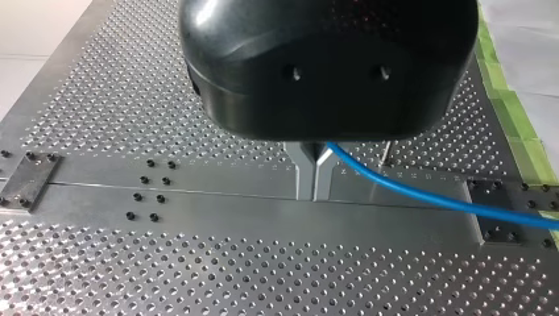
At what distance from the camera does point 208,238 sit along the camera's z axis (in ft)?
1.637

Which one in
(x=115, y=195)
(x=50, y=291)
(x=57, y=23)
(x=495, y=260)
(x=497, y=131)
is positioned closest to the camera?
(x=50, y=291)

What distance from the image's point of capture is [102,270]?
469 mm

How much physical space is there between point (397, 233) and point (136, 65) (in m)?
0.538

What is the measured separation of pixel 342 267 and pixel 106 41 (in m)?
0.625

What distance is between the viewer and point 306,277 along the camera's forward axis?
46.9 centimetres

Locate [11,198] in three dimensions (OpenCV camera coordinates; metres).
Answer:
(-0.357, 0.036, 0.525)

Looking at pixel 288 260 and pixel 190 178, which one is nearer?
pixel 288 260

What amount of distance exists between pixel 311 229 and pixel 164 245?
18.4 centimetres

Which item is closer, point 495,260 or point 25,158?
point 495,260

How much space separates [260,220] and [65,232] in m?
0.242

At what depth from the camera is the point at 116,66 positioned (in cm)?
72.3

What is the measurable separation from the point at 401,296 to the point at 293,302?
123 mm

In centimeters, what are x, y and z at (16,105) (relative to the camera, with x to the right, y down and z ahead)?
(-43.2, -10.4, 64.8)

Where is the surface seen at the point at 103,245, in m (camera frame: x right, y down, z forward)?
(-0.220, 0.091, 0.489)

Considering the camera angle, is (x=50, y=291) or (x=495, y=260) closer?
(x=50, y=291)

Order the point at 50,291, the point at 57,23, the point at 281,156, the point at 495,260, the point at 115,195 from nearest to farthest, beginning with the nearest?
the point at 50,291
the point at 495,260
the point at 115,195
the point at 281,156
the point at 57,23

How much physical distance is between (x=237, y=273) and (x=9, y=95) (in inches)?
21.94

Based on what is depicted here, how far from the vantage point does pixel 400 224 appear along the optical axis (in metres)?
0.519

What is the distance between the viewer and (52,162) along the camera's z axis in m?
0.568

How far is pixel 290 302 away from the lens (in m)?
0.449

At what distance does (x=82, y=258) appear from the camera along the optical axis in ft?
1.567

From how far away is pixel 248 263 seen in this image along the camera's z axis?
0.482 meters
